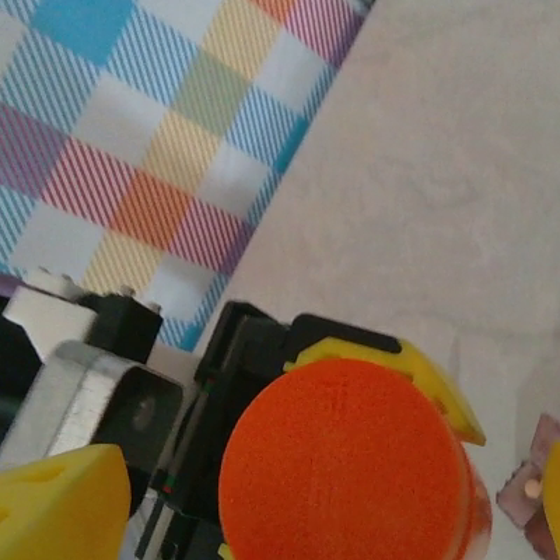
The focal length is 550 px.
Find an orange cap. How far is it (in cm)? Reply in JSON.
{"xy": [347, 480], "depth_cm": 10.6}
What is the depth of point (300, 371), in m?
0.119
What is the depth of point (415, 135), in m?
0.590
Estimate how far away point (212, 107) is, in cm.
73.6
